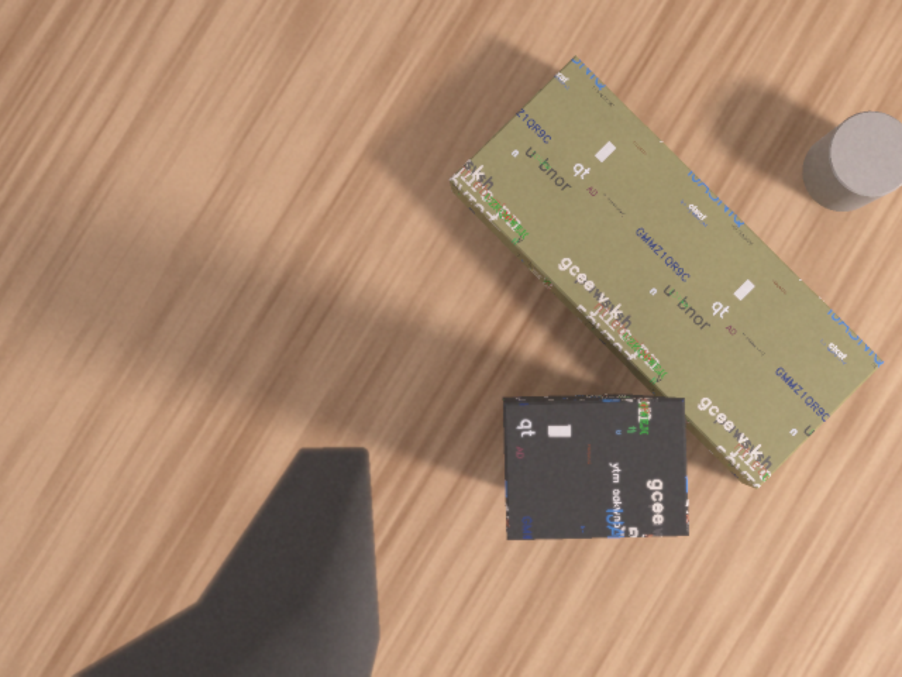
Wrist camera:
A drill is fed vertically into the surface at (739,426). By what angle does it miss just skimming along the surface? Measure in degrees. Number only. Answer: 90
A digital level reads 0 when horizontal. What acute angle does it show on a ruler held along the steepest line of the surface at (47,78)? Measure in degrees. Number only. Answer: 0
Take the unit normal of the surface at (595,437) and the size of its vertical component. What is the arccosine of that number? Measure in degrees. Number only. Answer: 0
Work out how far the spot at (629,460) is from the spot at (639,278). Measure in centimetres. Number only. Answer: 12.9
